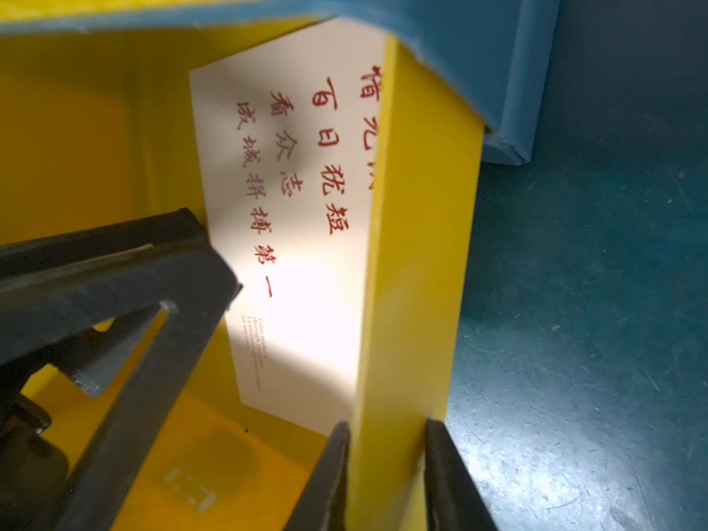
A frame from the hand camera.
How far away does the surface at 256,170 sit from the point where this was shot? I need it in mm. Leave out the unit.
144
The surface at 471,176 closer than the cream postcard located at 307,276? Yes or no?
yes
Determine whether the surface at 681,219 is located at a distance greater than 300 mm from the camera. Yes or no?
no
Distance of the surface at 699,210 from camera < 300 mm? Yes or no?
yes
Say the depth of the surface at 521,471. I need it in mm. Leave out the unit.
181
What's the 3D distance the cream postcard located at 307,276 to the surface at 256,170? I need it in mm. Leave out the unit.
46
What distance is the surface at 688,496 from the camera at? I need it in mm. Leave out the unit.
145
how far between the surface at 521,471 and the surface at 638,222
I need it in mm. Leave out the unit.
130
